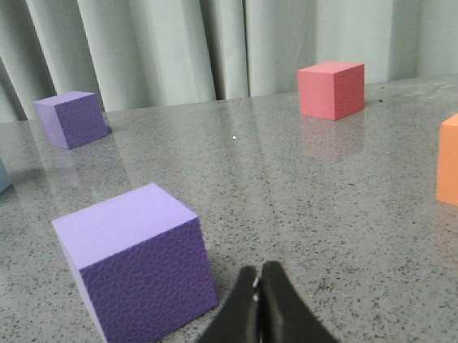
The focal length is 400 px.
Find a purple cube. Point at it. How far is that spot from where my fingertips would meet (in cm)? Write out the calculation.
Where the fingertips would meet: pixel (267, 294), depth: about 11.7 cm
Purple cube: pixel (135, 263), depth: about 19.3 cm
Forward = object depth - fingertip depth = 19.3 - 11.7 = 7.6 cm
Right of the fingertips: about -6.2 cm
Down from the fingertips: about 0.6 cm
Straight-line distance = sqrt(forward^2 + right^2 + down^2) = sqrt(7.6^2 + (-6.2)^2 + 0.6^2) = 9.8 cm
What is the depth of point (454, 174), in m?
0.289
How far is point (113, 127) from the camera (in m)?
0.600
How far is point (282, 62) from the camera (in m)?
0.672
